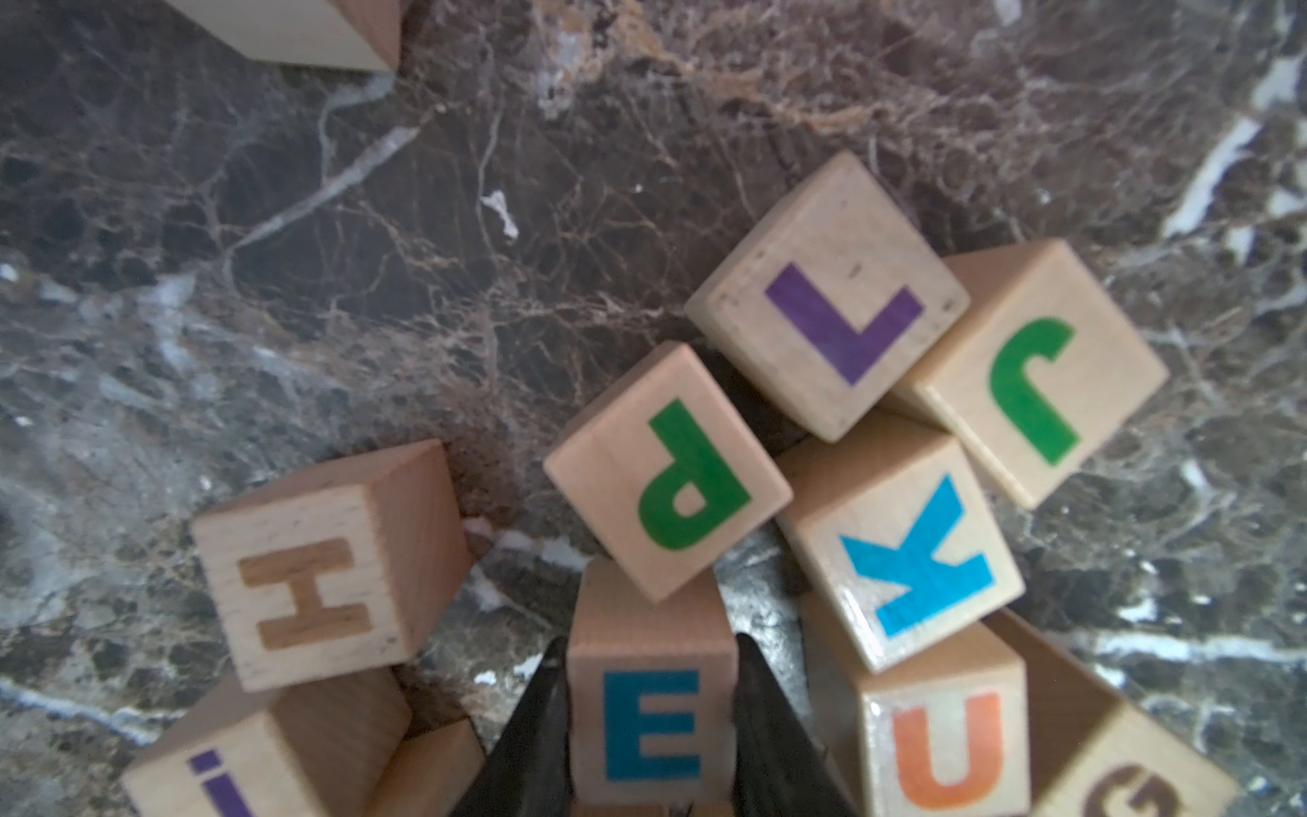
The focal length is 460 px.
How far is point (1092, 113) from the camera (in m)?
0.094
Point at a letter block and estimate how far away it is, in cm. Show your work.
Location: (660, 466)
Edges: (591, 529), (738, 413)
Apparent span = √((738 - 591)² + (529 - 413)²) = 187 px
Physical span ≈ 2.9 cm
Depth = focal length · physical span / apparent span = 460 · 2.9 / 187 = 7.1 cm
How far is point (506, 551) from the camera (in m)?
0.104
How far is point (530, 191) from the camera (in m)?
0.094
